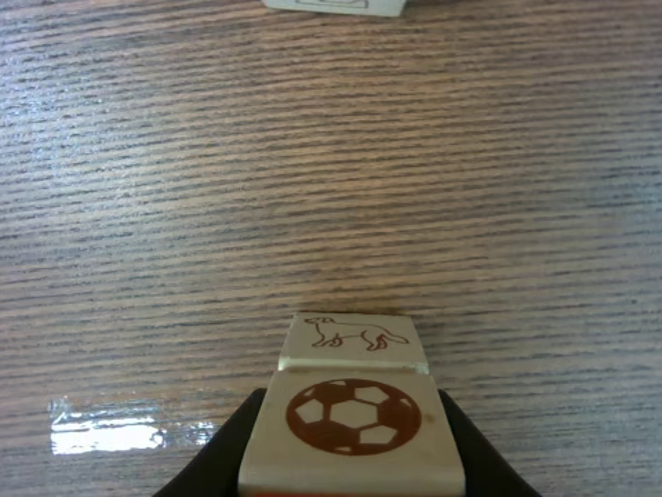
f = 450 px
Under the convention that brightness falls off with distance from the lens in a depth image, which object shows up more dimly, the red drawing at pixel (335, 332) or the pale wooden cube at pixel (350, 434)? the red drawing
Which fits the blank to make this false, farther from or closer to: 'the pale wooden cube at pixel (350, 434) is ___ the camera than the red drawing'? farther from
